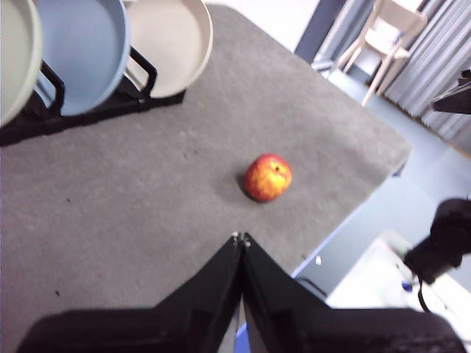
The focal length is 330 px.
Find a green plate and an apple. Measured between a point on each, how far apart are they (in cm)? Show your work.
Green plate: at (14, 56), depth ≈ 40.4 cm
Apple: at (268, 178), depth ≈ 51.1 cm
Offset in the image plane ≈ 34.8 cm
Depth offset = 51.1 − 40.4 = 10.7 cm
Distance = √(offset in the image plane² + depth offset²) = √(34.8² + 10.7²) = 36.4 cm
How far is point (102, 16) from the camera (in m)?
0.481
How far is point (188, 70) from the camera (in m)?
0.580
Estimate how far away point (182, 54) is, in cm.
59.1
